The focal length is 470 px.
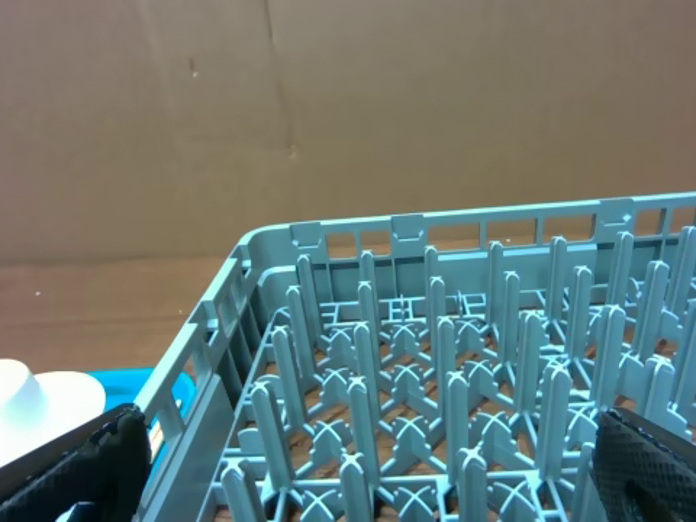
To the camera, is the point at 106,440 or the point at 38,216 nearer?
the point at 106,440

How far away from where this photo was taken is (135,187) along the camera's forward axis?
640 millimetres

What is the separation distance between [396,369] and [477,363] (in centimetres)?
7.8

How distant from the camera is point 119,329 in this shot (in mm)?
513

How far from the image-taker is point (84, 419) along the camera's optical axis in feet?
1.01

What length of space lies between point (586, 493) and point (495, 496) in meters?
0.06

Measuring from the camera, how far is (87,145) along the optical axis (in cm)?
62.2

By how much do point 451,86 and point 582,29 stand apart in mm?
152

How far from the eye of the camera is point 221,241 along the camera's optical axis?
66.1 centimetres

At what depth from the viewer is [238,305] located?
0.38 metres

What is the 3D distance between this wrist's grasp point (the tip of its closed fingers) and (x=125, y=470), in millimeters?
46

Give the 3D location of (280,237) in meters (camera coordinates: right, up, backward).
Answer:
(-0.062, 0.023, -0.445)

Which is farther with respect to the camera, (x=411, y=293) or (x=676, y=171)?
(x=676, y=171)

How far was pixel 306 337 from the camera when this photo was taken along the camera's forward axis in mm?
384

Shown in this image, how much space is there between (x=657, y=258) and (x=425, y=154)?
0.924 feet

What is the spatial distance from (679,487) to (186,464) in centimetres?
25.4

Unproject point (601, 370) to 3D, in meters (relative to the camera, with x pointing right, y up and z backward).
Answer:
(0.165, -0.071, -0.297)

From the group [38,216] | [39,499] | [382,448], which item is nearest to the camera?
[39,499]

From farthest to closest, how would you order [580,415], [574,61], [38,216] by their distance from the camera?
[38,216]
[574,61]
[580,415]

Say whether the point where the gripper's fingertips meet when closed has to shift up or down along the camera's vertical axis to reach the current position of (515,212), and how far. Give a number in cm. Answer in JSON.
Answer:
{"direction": "up", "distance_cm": 7.8}

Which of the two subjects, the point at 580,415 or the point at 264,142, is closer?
the point at 580,415

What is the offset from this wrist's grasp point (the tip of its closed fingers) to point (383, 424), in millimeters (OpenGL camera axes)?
(21, -80, -235)

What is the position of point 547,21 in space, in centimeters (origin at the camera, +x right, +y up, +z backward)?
(22.0, 26.4, -50.3)

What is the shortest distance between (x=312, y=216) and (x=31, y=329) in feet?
1.14

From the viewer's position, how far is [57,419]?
0.30 m

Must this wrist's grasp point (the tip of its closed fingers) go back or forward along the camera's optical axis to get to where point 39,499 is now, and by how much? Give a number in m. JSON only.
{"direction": "back", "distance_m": 0.027}

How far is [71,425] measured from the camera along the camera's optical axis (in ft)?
1.00
